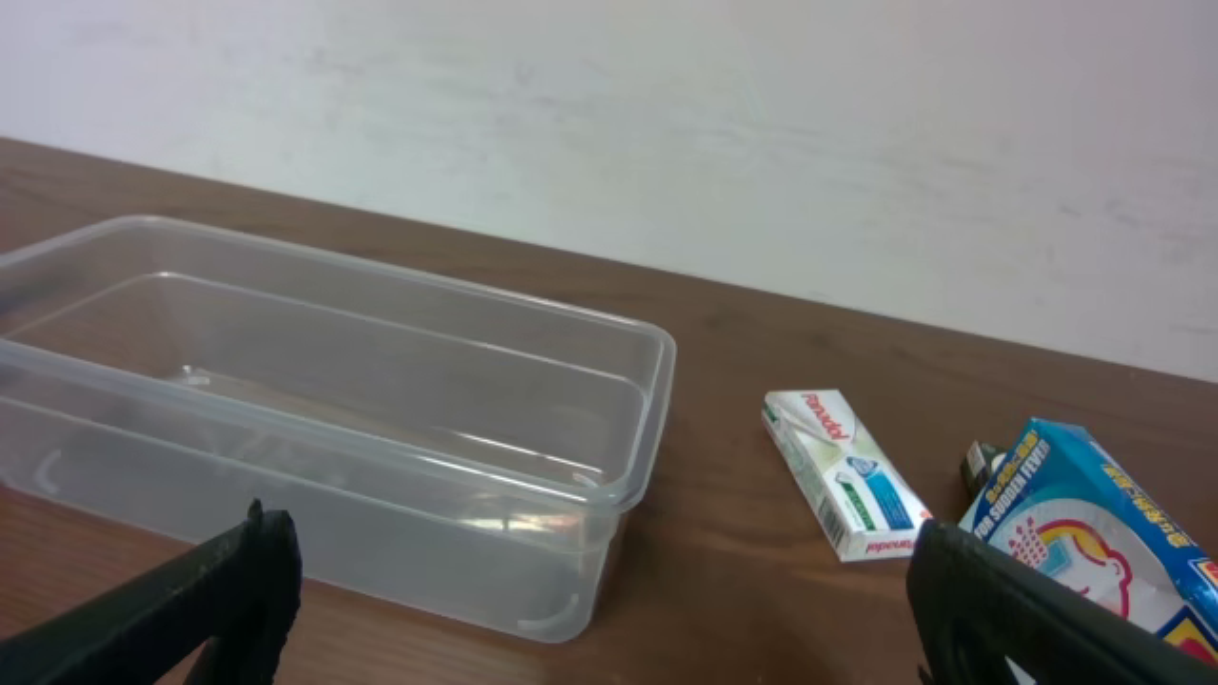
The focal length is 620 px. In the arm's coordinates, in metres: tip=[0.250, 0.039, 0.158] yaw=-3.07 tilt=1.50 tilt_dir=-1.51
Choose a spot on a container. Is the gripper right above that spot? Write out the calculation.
Container: at (238, 368)
Where the gripper would land: below the image
Offset right in the image ≈ -0.214 m
Offset up in the image ≈ 0.255 m
Image right, in the arm's axes = (cos(yaw), sin(yaw)) = (cos(-3.07), sin(-3.07)) = (-0.997, -0.072)
Image up, in the arm's axes = (-sin(yaw), cos(yaw)) = (0.072, -0.997)
Move = offset right × image right + offset up × image up = -0.214 × (-0.997, -0.072) + 0.255 × (0.072, -0.997) = (0.232, -0.239) m
Goal = tip + move = (0.250, 0.039) + (0.232, -0.239) = (0.482, -0.200) m
Distance to move = √(0.232² + (-0.239)²) = 0.333 m
Lined up (within 0.02 m)? 0.333 ≥ 0.02, so no
